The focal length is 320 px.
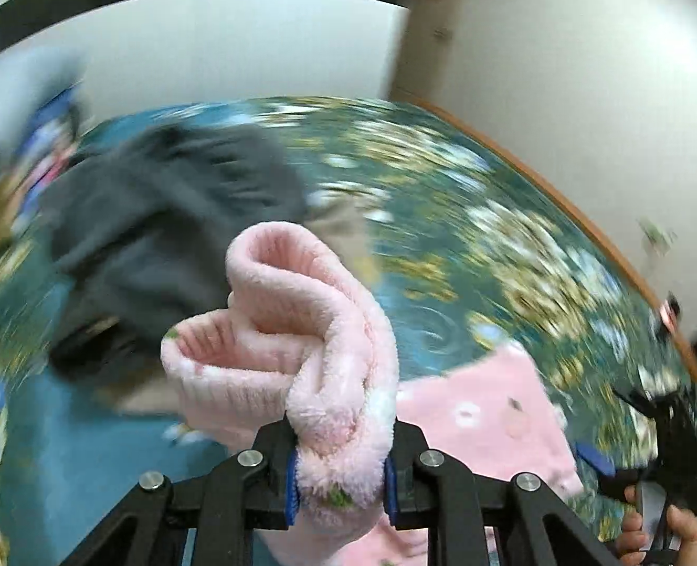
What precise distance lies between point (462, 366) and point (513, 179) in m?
0.87

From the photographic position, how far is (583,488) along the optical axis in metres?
0.32

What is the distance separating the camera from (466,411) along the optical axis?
1.252 ft

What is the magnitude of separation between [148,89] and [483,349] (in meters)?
1.56

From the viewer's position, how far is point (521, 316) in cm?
54.5

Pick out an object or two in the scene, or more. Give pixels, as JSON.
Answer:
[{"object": "pink fleece", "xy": [317, 333]}]

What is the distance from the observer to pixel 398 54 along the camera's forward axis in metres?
2.67

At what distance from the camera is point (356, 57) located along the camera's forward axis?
54.63 inches

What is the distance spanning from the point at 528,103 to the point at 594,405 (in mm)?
2261

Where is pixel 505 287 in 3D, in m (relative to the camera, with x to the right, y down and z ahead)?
(0.313, 0.003, 0.592)

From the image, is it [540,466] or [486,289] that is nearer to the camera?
[540,466]

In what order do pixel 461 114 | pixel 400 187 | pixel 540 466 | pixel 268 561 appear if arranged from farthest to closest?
pixel 461 114 > pixel 400 187 > pixel 540 466 > pixel 268 561

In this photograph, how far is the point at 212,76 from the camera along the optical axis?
1.15m

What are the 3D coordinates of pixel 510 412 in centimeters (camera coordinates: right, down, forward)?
(23.3, 17.8, 39.0)

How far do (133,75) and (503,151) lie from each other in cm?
163.8

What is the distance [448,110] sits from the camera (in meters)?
2.50

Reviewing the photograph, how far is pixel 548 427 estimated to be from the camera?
1.214 feet

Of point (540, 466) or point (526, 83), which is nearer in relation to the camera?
point (540, 466)
